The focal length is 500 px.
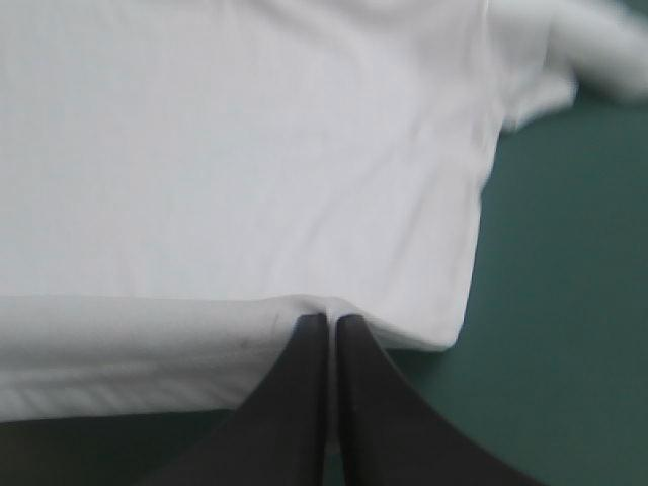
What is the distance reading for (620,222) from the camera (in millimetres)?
334

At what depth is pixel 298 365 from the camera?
93 mm

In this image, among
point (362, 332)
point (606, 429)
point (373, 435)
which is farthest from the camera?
point (606, 429)

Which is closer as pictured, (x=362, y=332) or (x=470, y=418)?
(x=362, y=332)

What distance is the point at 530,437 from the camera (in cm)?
28.5

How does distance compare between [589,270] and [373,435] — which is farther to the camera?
[589,270]

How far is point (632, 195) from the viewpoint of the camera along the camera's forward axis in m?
0.342

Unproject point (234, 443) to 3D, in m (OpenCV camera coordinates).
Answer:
(-0.012, 0.030, 0.068)

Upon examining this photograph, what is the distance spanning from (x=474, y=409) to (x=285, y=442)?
257mm

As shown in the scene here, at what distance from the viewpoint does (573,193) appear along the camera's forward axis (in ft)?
1.138

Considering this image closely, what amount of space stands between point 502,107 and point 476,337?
0.577ft

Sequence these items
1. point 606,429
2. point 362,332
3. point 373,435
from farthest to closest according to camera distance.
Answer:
1. point 606,429
2. point 362,332
3. point 373,435

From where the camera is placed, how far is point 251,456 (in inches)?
2.57

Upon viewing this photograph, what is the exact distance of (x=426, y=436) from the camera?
70 mm

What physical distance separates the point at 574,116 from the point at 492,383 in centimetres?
20.6

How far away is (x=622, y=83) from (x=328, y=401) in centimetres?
36.5

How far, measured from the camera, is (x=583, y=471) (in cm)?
27.5

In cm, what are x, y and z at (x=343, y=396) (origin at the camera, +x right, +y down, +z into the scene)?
(0.4, 3.4, 9.5)

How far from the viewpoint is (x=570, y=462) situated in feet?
0.911

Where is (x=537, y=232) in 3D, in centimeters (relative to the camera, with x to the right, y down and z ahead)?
(14.4, 0.9, 33.7)

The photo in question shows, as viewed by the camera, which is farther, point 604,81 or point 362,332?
point 604,81

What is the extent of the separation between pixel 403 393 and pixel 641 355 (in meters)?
0.280

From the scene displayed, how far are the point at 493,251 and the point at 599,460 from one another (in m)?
0.131
